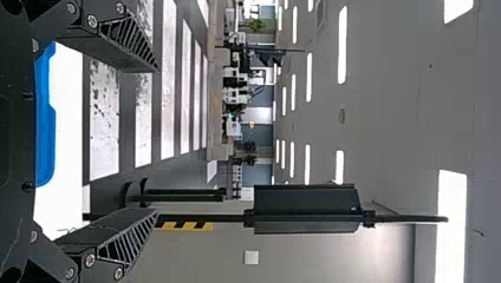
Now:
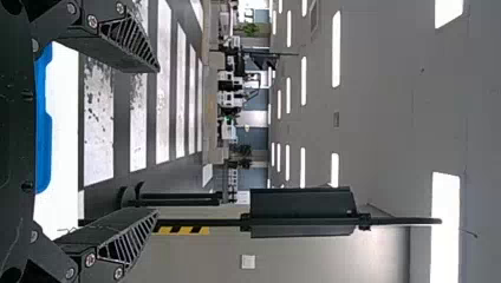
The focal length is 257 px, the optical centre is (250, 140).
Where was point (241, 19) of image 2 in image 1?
[247, 15]
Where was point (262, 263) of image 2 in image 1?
[265, 259]
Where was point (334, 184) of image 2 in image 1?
[339, 181]
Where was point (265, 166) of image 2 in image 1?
[269, 163]
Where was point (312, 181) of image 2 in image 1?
[317, 177]
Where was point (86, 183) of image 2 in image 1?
[92, 178]
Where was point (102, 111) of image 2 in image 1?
[108, 107]
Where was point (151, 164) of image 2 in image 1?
[156, 160]
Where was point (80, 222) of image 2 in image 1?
[85, 216]
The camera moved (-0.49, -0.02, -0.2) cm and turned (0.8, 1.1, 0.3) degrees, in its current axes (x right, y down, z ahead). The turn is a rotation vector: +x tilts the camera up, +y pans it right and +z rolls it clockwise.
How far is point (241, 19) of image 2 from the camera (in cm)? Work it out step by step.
In image 1: (247, 15)
Lens distortion: small
With the camera's turn undone = (247, 15) rotated by (-0.8, -1.1, -0.3) degrees = (241, 19)
Parallax in x = 241 − 241 = 0 px, too small to triangulate
Estimated depth ≈ 1200.6 cm
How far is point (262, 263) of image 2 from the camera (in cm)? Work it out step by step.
In image 1: (265, 259)
Lens distortion: small
With the camera's turn undone = (265, 259) rotated by (-0.8, -1.1, -0.3) degrees = (261, 263)
Parallax in x = 261 − 262 = -1 px, too small to triangulate
Estimated depth ≈ 238.7 cm
